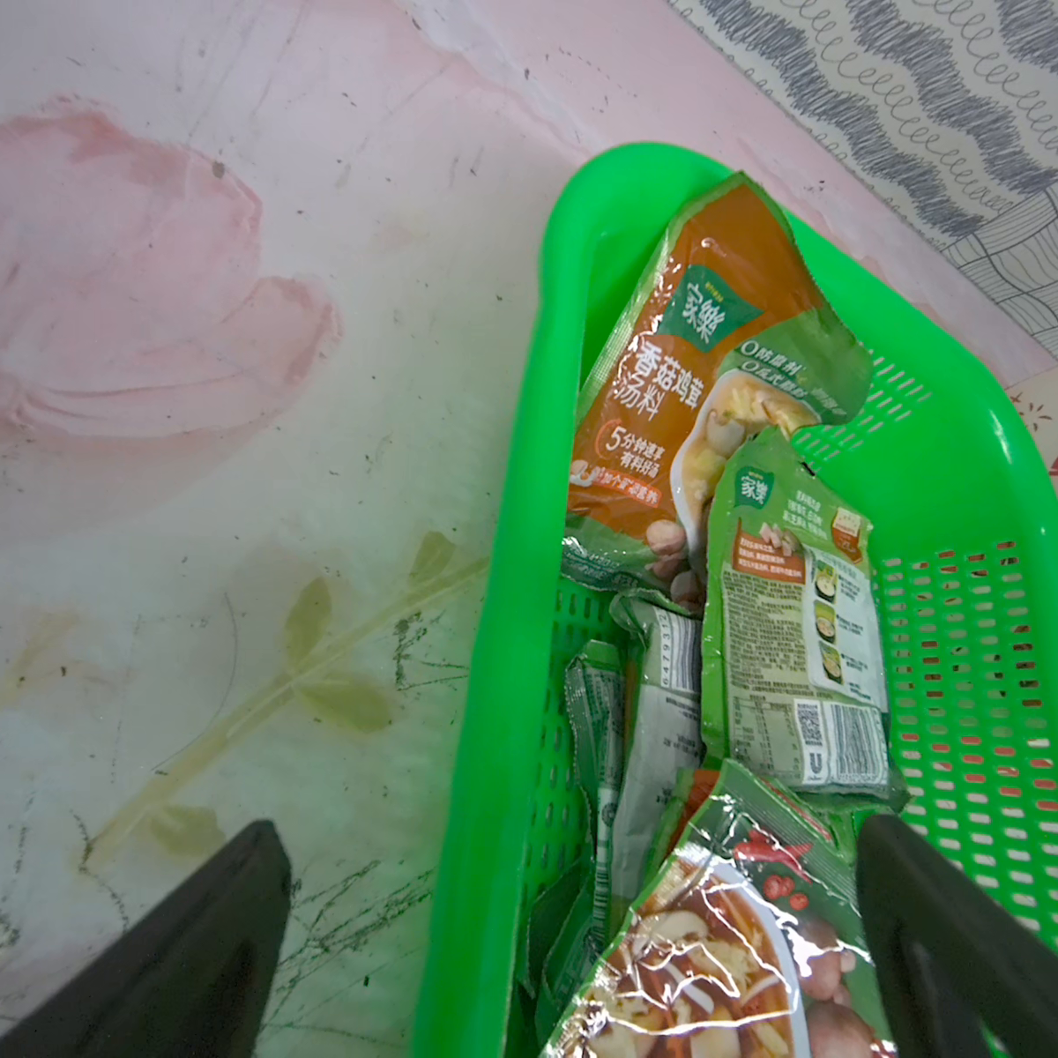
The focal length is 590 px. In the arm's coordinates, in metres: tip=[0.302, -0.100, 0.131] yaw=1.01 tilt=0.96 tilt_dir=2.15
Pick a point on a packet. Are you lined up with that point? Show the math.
Packet: at (733, 354)
Going straight down, the gripper lands at: (526, 840)
Gap right in the picture ≈ 0.107 m
Gap up in the picture ≈ 0.157 m
Picture right, in the arm's axes = (cos(yaw), sin(yaw)) = (cos(1.01), sin(1.01)) = (0.532, 0.847)
Picture up, in the arm's axes = (-sin(yaw), cos(yaw)) = (-0.847, 0.532)
Move = gap right * picture right + gap up * picture up = 0.107 * (0.532, 0.847) + 0.157 * (-0.847, 0.532) = (-0.076, 0.174) m
Goal = tip + move = (0.302, -0.100) + (-0.076, 0.174) = (0.226, 0.074) m
Distance to move = sqrt((-0.076)^2 + 0.174^2) = 0.190 m
Lined up (within 0.02 m)? 0.190 >= 0.02, so no
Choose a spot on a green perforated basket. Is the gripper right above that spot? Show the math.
Green perforated basket: at (1003, 736)
Going straight down, the gripper lands at: (526, 840)
Gap right in the picture ≈ 0.236 m
Gap up in the picture ≈ 0.021 m
Picture right, in the arm's axes = (cos(yaw), sin(yaw)) = (cos(1.01), sin(1.01)) = (0.532, 0.847)
Picture up, in the arm's axes = (-sin(yaw), cos(yaw)) = (-0.847, 0.532)
Move = gap right * picture right + gap up * picture up = 0.236 * (0.532, 0.847) + 0.021 * (-0.847, 0.532) = (0.108, 0.211) m
Goal = tip + move = (0.302, -0.100) + (0.108, 0.211) = (0.410, 0.111) m
Distance to move = sqrt(0.108^2 + 0.211^2) = 0.237 m
Lined up (within 0.02 m)? 0.237 >= 0.02, so no
